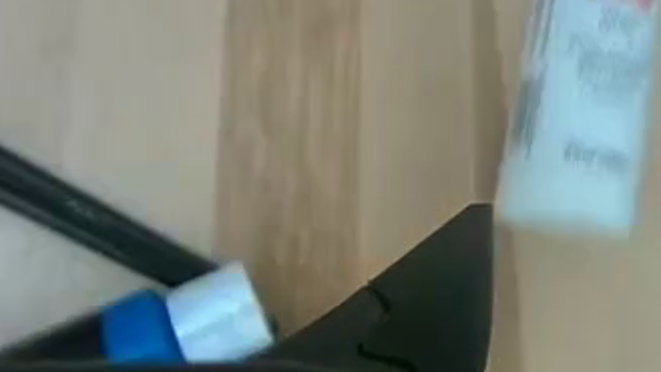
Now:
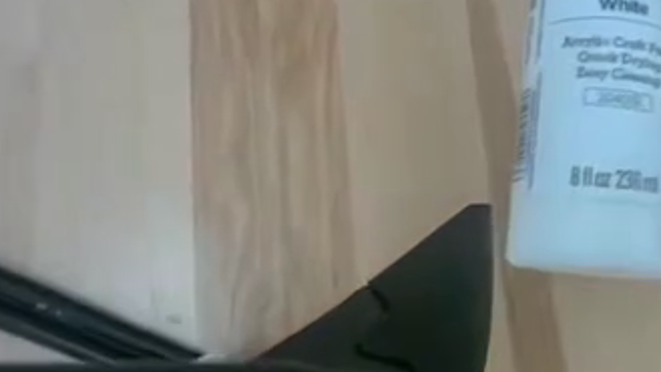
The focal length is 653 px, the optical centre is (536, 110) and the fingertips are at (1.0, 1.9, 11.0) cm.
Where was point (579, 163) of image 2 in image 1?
[571, 145]
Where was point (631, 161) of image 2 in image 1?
[610, 148]
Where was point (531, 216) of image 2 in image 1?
[528, 181]
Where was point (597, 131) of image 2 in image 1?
[587, 121]
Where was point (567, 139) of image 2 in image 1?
[564, 125]
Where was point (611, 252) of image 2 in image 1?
[589, 216]
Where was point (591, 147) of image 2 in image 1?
[581, 134]
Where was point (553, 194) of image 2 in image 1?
[548, 166]
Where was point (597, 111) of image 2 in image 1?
[589, 105]
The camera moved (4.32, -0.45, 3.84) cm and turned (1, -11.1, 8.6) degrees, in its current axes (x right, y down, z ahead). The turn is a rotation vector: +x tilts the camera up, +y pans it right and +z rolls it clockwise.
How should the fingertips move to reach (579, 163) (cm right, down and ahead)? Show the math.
Same point in image 1: (571, 145)
Lens distortion: small
Without the rotation = (571, 145) rotated by (-1, 11.1, -8.6) degrees = (706, 142)
Shift in x = 706 − 579 = 127 px
Pixels from centre = 706 − 536 = 170 px
Depth = (focal length × move right − pixels from centre × move ahead) / shift = (653 × 4.32 − 170 × 3.84) / 127 = (2820.96 − 652.8) / 127 = 2168.16 / 127 = 17.1 cm
Right of the camera = (x − centre x) × depth / focal length = (579 − 536) × 17.1 / 653 = 1.1 cm
Down from the camera = (y − centre y) × depth / focal length = (163 − 110) × 17.1 / 653 = 1.4 cm
Offset = (right, down, depth) − fingertips = (1.1, 1.4, 17.1) − (1.0, 1.9, 11.0) = (0.1, -0.5, 6.1) cm
If I closed now, would that point be between the fingertips? no
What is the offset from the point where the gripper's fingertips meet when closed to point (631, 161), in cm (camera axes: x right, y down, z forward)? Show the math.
Same point in image 1: (610, 148)
Lens distortion: small
Without the rotation = (610, 148) rotated by (-1, 11.1, -8.6) degrees = (748, 140)
Shift in x = 748 − 631 = 117 px
Pixels from centre = 748 − 536 = 212 px
Depth = (focal length × move right − pixels from centre × move ahead) / shift = (653 × 4.32 − 212 × 3.84) / 117 = (2820.96 − 814.08) / 117 = 2006.88 / 117 = 17.2 cm
Right of the camera = (x − centre x) × depth / focal length = (631 − 536) × 17.2 / 653 = 2.5 cm
Down from the camera = (y − centre y) × depth / focal length = (161 − 110) × 17.2 / 653 = 1.3 cm
Offset = (right, down, depth) − fingertips = (2.5, 1.3, 17.2) − (1.0, 1.9, 11.0) = (1.5, -0.6, 6.2) cm
If I closed now, would that point be between the fingertips? no
